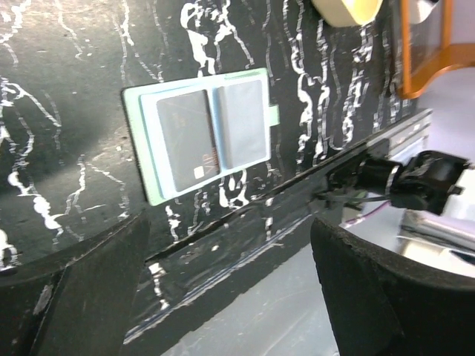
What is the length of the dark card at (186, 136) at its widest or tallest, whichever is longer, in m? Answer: 0.082 m end to end.
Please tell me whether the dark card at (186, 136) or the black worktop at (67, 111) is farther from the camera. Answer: It's the dark card.
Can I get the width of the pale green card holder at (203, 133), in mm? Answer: 99 mm, roughly.
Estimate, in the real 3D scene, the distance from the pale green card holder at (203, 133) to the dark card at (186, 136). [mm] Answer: About 18 mm.
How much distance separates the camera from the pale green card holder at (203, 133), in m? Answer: 0.275 m.
